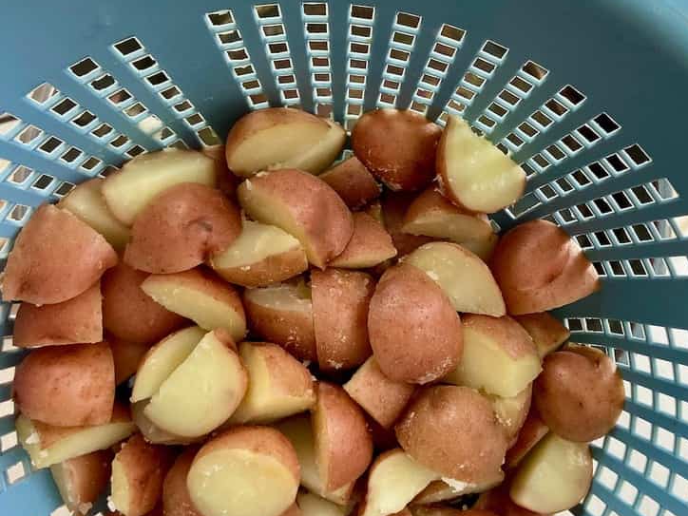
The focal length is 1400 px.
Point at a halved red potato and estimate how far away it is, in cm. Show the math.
Pixel: (282, 142)
Edges: (226, 145), (344, 138)
Size in the image = sqrt((344 - 226)^2 + (145 - 138)^2) = 118 px
True size: about 3.7 cm
Depth = focal length * true size / size in the image = 1400 * 3.7 / 118 = 43.9 cm
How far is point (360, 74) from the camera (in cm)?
45.4
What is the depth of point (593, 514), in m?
0.48
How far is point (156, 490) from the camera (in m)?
0.45
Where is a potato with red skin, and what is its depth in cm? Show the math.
Pixel: (181, 229)
Edges: (125, 257), (235, 205)
Size in the image = sqrt((235 - 125)^2 + (257 - 205)^2) = 122 px
True size: about 3.7 cm
Depth = focal length * true size / size in the image = 1400 * 3.7 / 122 = 42.5 cm
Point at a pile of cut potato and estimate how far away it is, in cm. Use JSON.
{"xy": [307, 390], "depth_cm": 43.4}
